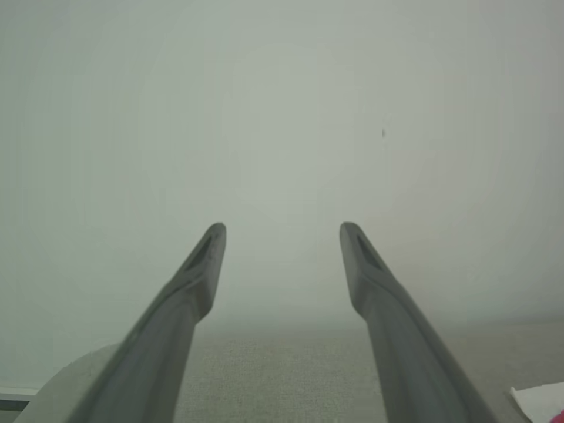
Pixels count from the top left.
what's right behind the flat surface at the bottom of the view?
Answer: a plain pale wall
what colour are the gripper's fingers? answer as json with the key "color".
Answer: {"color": "grey"}
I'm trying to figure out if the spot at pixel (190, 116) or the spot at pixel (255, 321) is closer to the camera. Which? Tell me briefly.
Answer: The spot at pixel (190, 116), by the look of it.
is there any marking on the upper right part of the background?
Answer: yes, a small dark speck
